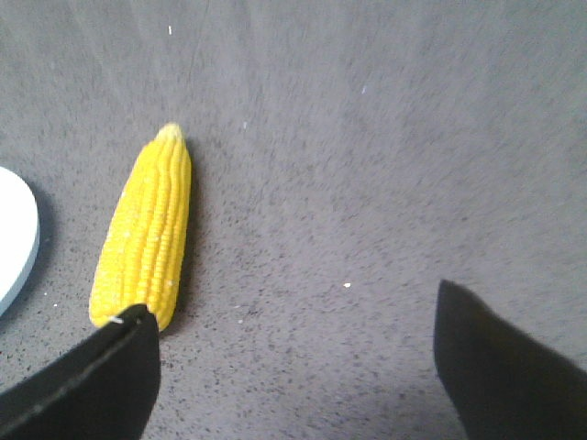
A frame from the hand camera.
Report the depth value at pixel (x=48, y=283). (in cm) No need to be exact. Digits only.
33
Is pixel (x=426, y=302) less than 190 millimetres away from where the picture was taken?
No.
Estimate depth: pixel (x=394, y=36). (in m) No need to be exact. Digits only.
0.48
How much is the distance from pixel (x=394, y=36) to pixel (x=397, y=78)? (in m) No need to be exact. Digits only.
0.07
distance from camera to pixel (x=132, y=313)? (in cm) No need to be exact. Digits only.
11
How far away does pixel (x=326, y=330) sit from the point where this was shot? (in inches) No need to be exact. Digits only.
11
